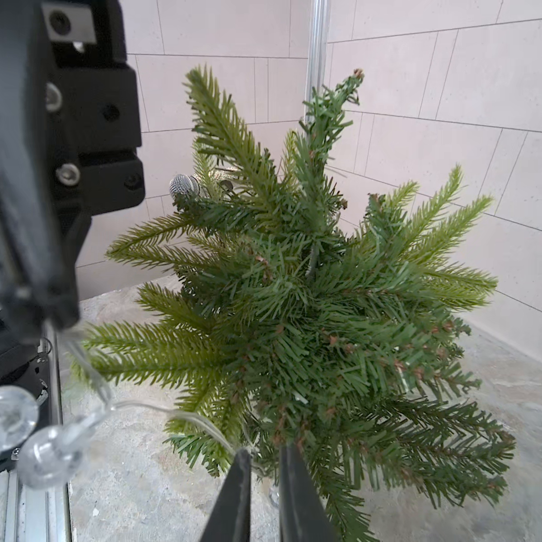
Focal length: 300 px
How far in front of the end effector tip, along its axis, is the foliage at 304,335? [inches] Number only.
3.4
Give me the side offset to the foliage at 304,335, measured from the fingertips. [inches] Number only. Use signs: + is right.
+0.8
